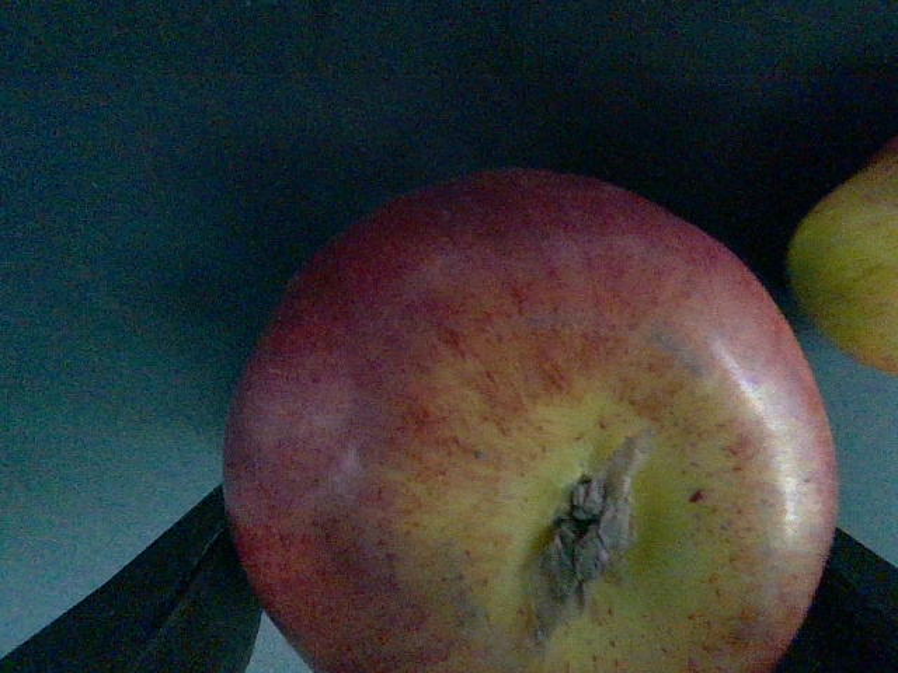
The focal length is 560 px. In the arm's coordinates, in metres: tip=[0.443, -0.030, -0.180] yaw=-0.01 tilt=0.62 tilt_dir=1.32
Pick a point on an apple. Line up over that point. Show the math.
Apple: pixel (533, 436)
Spot straight below the gripper: (493, 468)
Error right in the image ≈ -0.007 m, ignoring height (the point only appears right of the landing spot because of the viewpoint)
Error up in the image ≈ 0.010 m
Image right, in the arm's axes = (cos(yaw), sin(yaw)) = (cos(-0.01), sin(-0.01)) = (1.000, -0.010)
Image up, in the arm's axes = (-sin(yaw), cos(yaw)) = (0.010, 1.000)
Move = error right × image right + error up × image up = -0.007 × (1.000, -0.010) + 0.010 × (0.010, 1.000) = (-0.007, 0.010) m
New position = tip + move = (0.443, -0.030) + (-0.007, 0.010) = (0.436, -0.020) m
Distance to move = √((-0.007)² + 0.010²) = 0.012 m
Already lined up (within 0.02 m)? 0.012 < 0.02, so yes
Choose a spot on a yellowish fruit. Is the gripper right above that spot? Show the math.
Yellowish fruit: pixel (856, 253)
Spot straight below the gripper: (493, 468)
Error right in the image ≈ 0.065 m
Error up in the image ≈ 0.040 m
Image right, in the arm's axes = (cos(yaw), sin(yaw)) = (cos(-0.01), sin(-0.01)) = (1.000, -0.010)
Image up, in the arm's axes = (-sin(yaw), cos(yaw)) = (0.010, 1.000)
Move = error right × image right + error up × image up = 0.065 × (1.000, -0.010) + 0.040 × (0.010, 1.000) = (0.065, 0.039) m
New position = tip + move = (0.443, -0.030) + (0.065, 0.039) = (0.508, 0.009) m
Distance to move = √(0.065² + 0.039²) = 0.076 m
Lined up (within 0.02 m)? 0.076 ≥ 0.02, so no
